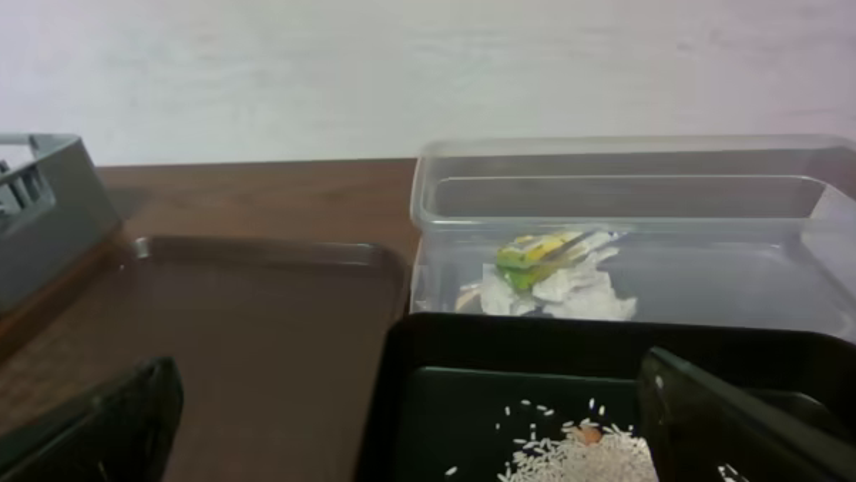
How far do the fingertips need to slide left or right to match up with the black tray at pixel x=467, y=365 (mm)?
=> right: 45mm
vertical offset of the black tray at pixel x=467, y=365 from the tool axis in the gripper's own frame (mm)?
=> down: 142mm
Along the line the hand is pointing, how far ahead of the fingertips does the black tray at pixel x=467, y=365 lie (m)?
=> 0.168m
